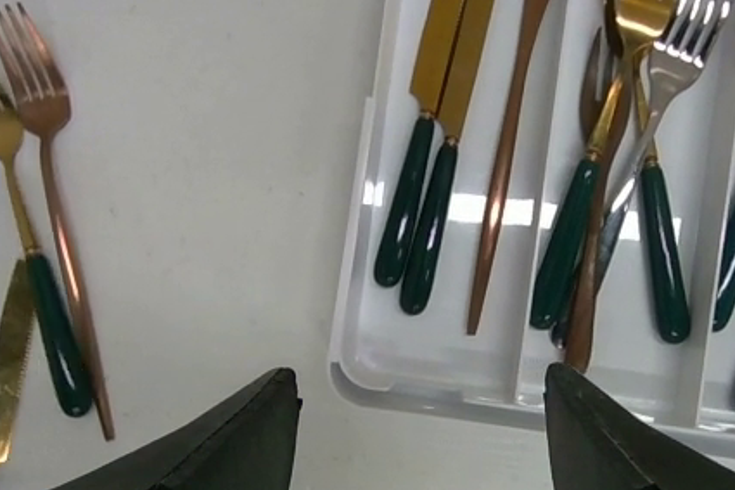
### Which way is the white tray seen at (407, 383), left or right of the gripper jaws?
left

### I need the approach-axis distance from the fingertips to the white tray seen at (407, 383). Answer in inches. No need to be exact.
roughly 4 in

